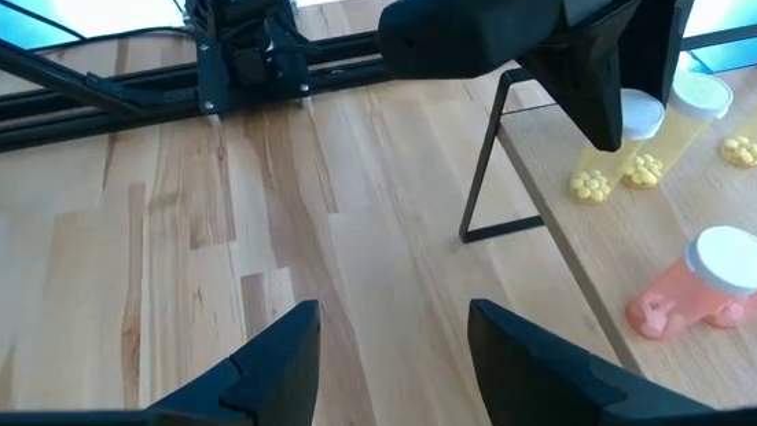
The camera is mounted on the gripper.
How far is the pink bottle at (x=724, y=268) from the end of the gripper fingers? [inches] 5.2
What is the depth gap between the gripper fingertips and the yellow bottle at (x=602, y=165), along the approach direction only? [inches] 5.4
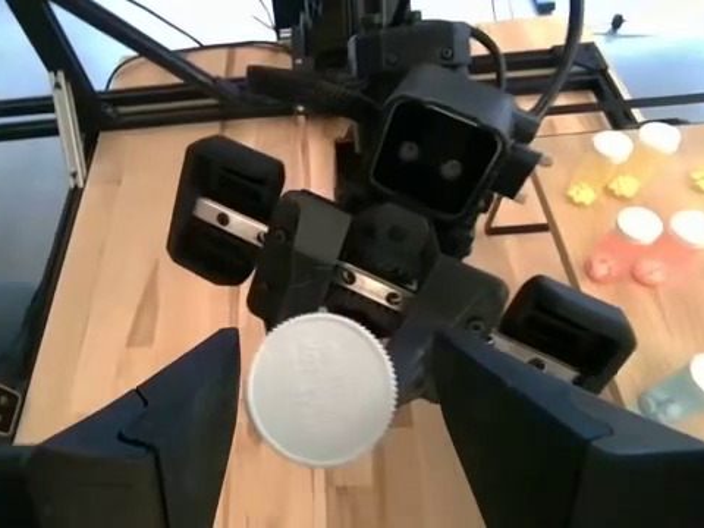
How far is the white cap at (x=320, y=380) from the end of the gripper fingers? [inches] 0.7
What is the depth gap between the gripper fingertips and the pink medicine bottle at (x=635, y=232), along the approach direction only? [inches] 7.9
